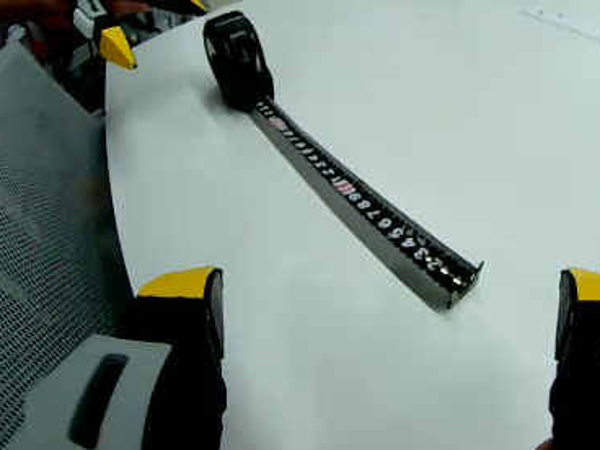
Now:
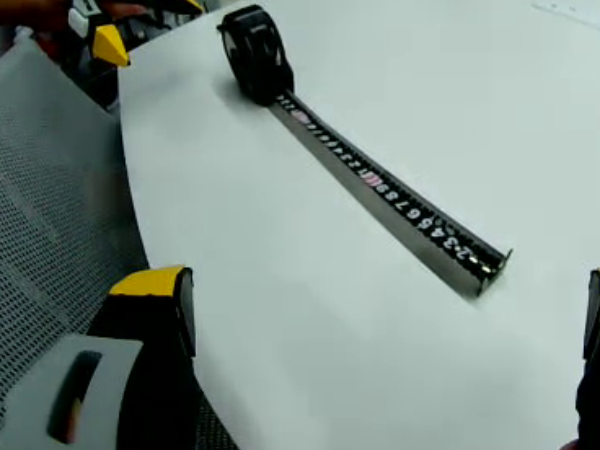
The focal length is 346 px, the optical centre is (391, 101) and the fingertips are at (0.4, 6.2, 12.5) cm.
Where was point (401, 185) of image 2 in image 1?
[374, 193]
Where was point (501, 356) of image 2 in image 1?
[471, 368]
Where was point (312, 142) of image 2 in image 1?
[288, 149]
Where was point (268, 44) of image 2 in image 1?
[247, 50]
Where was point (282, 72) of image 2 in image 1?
[263, 78]
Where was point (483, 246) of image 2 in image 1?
[455, 257]
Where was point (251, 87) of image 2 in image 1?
[230, 93]
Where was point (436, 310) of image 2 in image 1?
[407, 320]
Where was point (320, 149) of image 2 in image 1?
[295, 156]
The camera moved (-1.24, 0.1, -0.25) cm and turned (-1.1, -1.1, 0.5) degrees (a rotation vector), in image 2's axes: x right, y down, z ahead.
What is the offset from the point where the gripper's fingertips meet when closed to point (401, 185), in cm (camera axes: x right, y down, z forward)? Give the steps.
In image 1: (374, 193)
Lens distortion: small
With the camera's turn undone = (374, 193) rotated by (1.1, 1.1, -0.5) degrees = (381, 186)
Parallax in x = 381 - 401 = -20 px
Pixels from centre = 381 - 391 = -10 px
Depth = (focal length · move right - pixels from centre · move ahead) / parallax = (346 · (-1.24) - (-10) · (-0.25)) / (-20) = (-429.04 - 2.5) / (-20) = -431.54 / (-20) = 21.6 cm
Right of the camera = (x - centre x) · depth / focal length = (401 - 391) · 21.6 / 346 = 0.6 cm
Down from the camera = (y - centre y) · depth / focal length = (185 - 101) · 21.6 / 346 = 5.2 cm
Offset = (right, down, depth) - fingertips = (0.6, 5.2, 21.6) - (0.4, 6.2, 12.5) = (0.2, -1.0, 9.1) cm
Is that point where the fingertips would close? no
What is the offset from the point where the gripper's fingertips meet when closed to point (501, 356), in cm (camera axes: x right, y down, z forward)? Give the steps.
In image 1: (471, 368)
Lens distortion: too large to triangulate
Estimated depth ≈ 13.3 cm
Right of the camera ≈ 5.5 cm
Down from the camera ≈ 12.8 cm
Offset = (right, down, depth) - fingertips = (5.5, 12.8, 13.3) - (0.4, 6.2, 12.5) = (5.1, 6.6, 0.8) cm
Is that point where the fingertips would close? no
